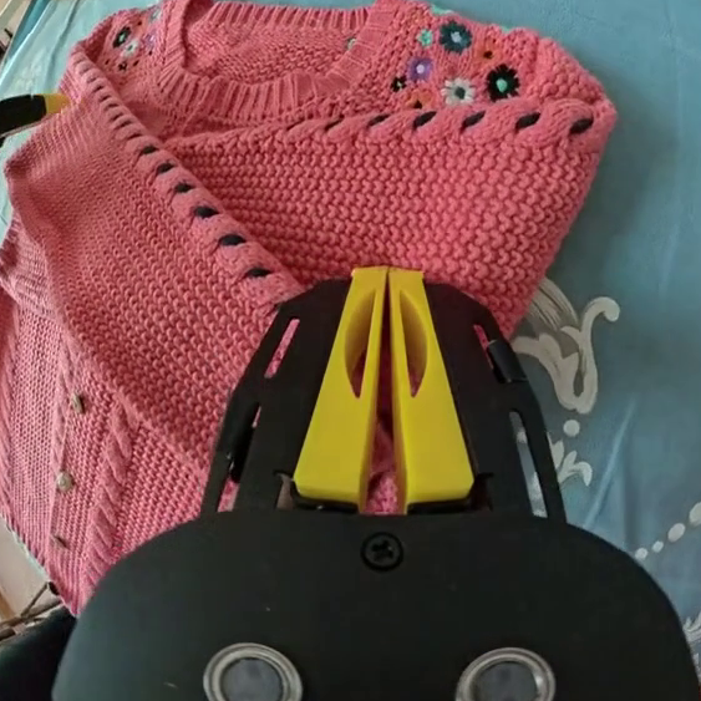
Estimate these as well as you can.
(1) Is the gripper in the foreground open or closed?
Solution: It's nearly closed, with only a narrow gap between the yellow fingers.
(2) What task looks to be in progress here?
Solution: It looks like a knitted garment is being folded.
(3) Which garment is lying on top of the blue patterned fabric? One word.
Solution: Sweater
(4) What's the distance from my viewpoint to the pink sweater at x=318, y=173, in inches? No need to be exact.
Solution: 6 inches
